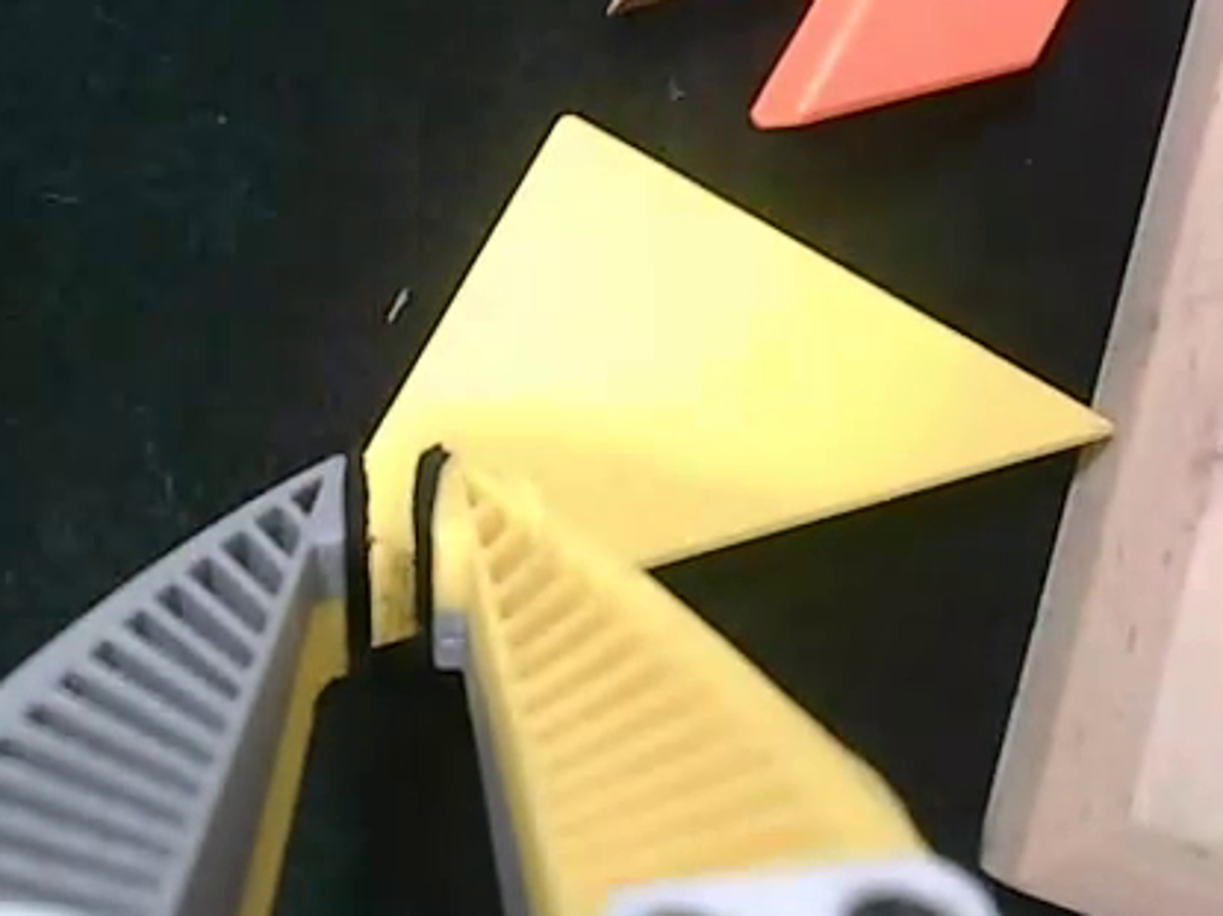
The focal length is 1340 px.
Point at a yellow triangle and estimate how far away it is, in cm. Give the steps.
Pixel: (696, 387)
Edges: (632, 148), (742, 537)
Size in the image = sqrt((742 - 632)^2 + (537 - 148)^2) = 404 px
True size: about 4.2 cm
Depth = focal length * true size / size in the image = 1340 * 4.2 / 404 = 13.9 cm
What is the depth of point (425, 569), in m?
0.130
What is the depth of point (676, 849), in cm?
8.3
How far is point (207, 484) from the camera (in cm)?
14.3
